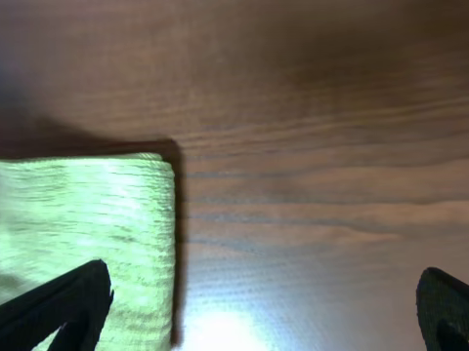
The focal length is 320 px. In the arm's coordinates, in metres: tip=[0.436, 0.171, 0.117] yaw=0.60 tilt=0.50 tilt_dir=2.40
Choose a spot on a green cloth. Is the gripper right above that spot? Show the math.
Green cloth: pixel (53, 213)
Where the gripper would land: (284, 234)
Gap right in the image ≈ -0.157 m
Gap up in the image ≈ 0.013 m
Image right, in the arm's axes = (cos(yaw), sin(yaw)) = (cos(0.60), sin(0.60)) = (0.825, 0.565)
Image up, in the arm's axes = (-sin(yaw), cos(yaw)) = (-0.565, 0.825)
Move = gap right * image right + gap up * image up = -0.157 * (0.825, 0.565) + 0.013 * (-0.565, 0.825) = (-0.137, -0.078) m
Target = tip + move = (0.436, 0.171) + (-0.137, -0.078) = (0.299, 0.093) m
Length of the move = sqrt((-0.137)^2 + (-0.078)^2) = 0.158 m
Lined up (within 0.02 m)? 0.158 >= 0.02, so no
